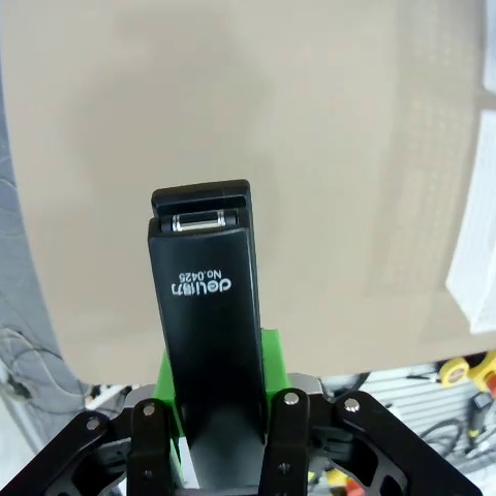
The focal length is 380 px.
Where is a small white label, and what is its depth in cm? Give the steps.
Position in the image: (200, 283)
Edges: (172, 286), (229, 279)
Size in the image = √((229 − 172)² + (286 − 279)²) = 57 px
True size ≈ 1.6 cm
Distance = focal length × true size ÷ size in the image = 380 × 1.6 ÷ 57 = 10.7 cm
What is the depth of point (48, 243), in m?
0.326
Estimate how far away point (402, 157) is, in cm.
28.6
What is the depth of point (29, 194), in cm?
30.4
